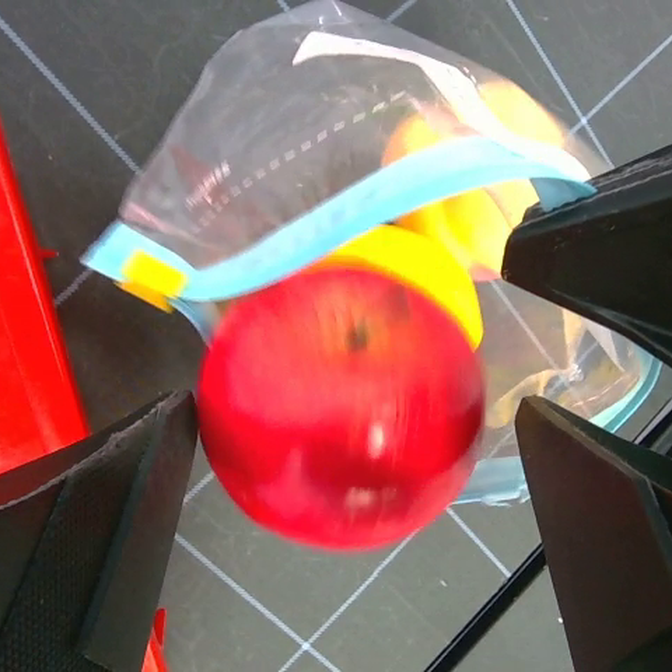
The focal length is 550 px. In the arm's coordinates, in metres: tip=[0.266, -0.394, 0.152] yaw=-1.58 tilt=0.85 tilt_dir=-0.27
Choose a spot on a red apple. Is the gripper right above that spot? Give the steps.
Red apple: pixel (342, 392)
Where the gripper would land: (357, 406)
Gap right in the image ≈ -0.011 m
Gap up in the image ≈ 0.008 m
Image right, in the arm's axes = (cos(yaw), sin(yaw)) = (cos(-1.58), sin(-1.58)) = (-0.009, -1.000)
Image up, in the arm's axes = (-sin(yaw), cos(yaw)) = (1.000, -0.009)
Move = gap right × image right + gap up × image up = -0.011 × (-0.009, -1.000) + 0.008 × (1.000, -0.009) = (0.008, 0.011) m
Goal = tip + move = (0.266, -0.394) + (0.008, 0.011) = (0.274, -0.383) m
Length of the move = √(0.008² + 0.011²) = 0.014 m
Lined up (within 0.02 m)? 0.014 < 0.02, so yes
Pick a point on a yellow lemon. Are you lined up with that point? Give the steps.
Yellow lemon: pixel (398, 252)
Where the gripper would land: (357, 406)
Gap right in the image ≈ 0.014 m
Gap up in the image ≈ 0.042 m
Image right, in the arm's axes = (cos(yaw), sin(yaw)) = (cos(-1.58), sin(-1.58)) = (-0.009, -1.000)
Image up, in the arm's axes = (-sin(yaw), cos(yaw)) = (1.000, -0.009)
Move = gap right × image right + gap up × image up = 0.014 × (-0.009, -1.000) + 0.042 × (1.000, -0.009) = (0.042, -0.014) m
Goal = tip + move = (0.266, -0.394) + (0.042, -0.014) = (0.308, -0.408) m
Length of the move = √(0.042² + (-0.014)²) = 0.044 m
Lined up (within 0.02 m)? 0.044 ≥ 0.02, so no
